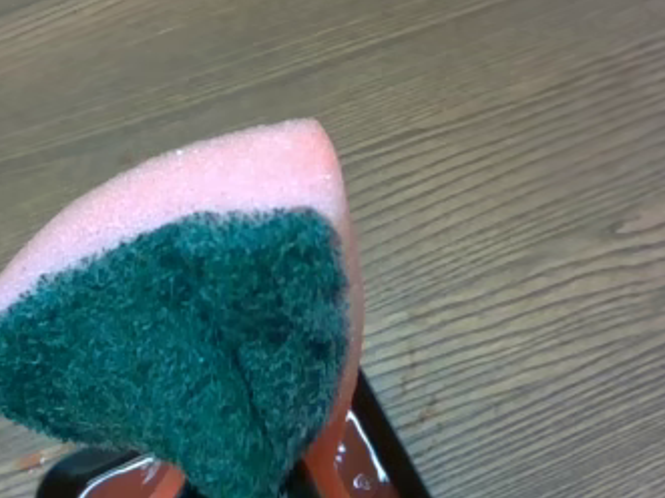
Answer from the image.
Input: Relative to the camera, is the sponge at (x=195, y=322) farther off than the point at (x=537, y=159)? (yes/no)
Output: No.
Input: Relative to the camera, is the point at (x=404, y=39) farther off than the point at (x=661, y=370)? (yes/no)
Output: Yes.
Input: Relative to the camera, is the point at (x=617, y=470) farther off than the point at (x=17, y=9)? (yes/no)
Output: No.
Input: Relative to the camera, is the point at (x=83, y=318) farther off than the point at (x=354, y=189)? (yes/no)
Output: No.
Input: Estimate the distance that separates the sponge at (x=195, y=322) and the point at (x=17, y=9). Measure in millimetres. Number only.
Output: 565
